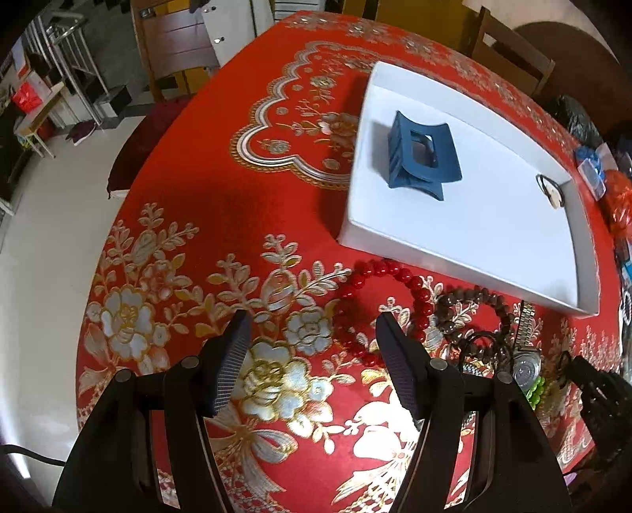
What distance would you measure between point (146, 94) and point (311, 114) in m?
2.045

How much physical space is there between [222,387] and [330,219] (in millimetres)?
119

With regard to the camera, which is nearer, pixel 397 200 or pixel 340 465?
pixel 340 465

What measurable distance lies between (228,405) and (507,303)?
218 mm

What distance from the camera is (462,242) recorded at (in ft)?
0.525

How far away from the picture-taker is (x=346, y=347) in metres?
0.134

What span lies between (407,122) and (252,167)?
126 millimetres

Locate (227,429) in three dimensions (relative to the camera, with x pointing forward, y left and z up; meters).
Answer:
(0.112, 0.051, -0.102)

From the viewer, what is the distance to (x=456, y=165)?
0.141m

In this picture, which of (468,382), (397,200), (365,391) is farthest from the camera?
(397,200)

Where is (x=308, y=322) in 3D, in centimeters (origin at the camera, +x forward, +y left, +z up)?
(13.7, 0.3, -3.7)

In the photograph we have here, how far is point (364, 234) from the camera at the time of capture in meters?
0.128

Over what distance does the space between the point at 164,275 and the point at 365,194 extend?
14.7 centimetres

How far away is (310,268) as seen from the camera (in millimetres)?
147

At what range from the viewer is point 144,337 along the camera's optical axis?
123mm

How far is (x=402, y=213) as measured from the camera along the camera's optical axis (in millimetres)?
162

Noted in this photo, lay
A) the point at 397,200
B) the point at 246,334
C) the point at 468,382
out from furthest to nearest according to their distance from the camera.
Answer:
the point at 397,200 → the point at 246,334 → the point at 468,382

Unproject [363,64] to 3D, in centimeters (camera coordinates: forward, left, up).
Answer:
(23.4, -6.4, 24.8)

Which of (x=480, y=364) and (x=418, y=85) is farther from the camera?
(x=418, y=85)

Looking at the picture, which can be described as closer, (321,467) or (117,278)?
(321,467)

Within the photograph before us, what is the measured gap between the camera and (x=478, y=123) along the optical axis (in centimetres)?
20.7

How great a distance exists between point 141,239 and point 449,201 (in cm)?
23.7

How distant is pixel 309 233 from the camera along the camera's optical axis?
154mm
